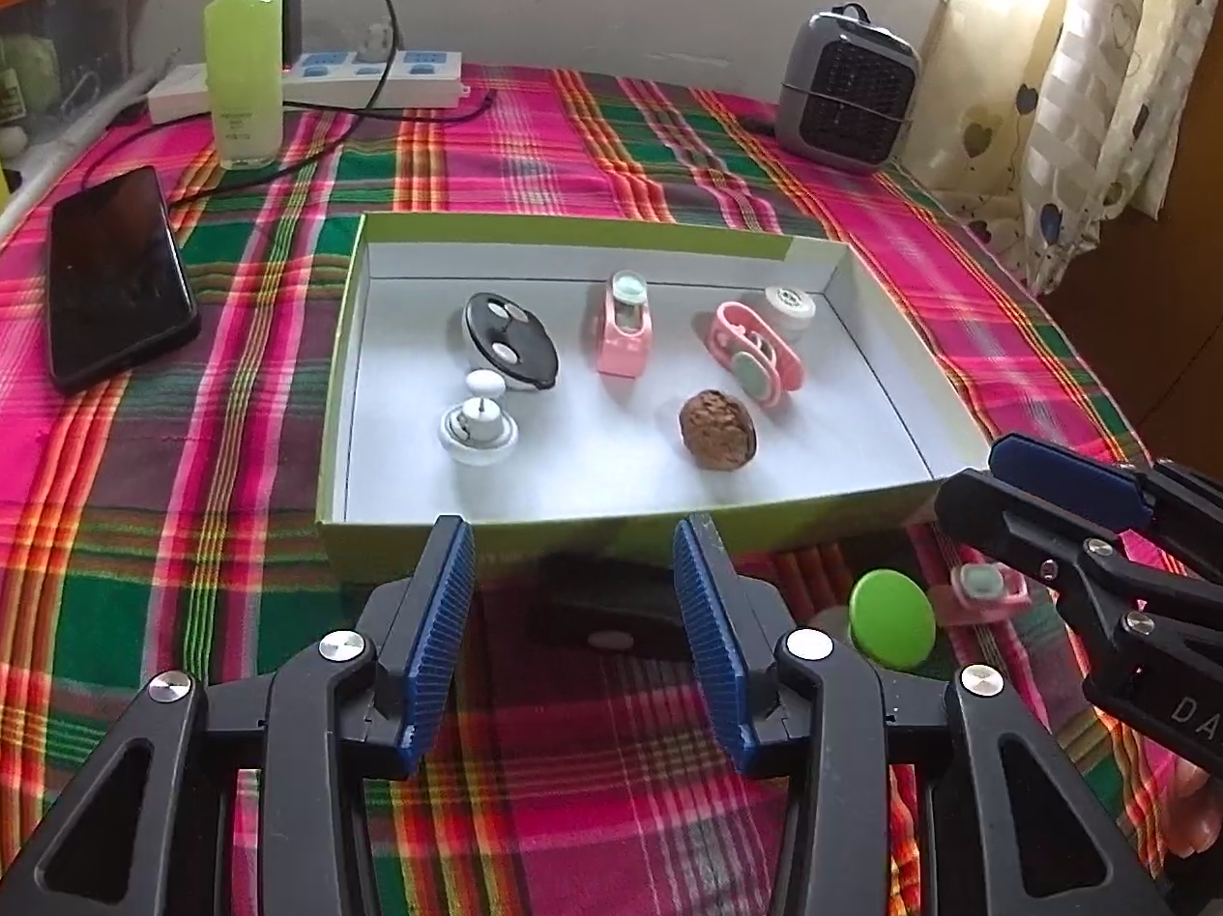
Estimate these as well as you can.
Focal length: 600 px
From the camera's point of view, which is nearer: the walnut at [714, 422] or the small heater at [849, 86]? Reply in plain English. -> It looks like the walnut is nearer.
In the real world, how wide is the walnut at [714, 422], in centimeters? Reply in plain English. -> Probably around 2.5cm.
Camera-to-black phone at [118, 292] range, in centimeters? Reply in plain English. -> Looks like 21.1cm.
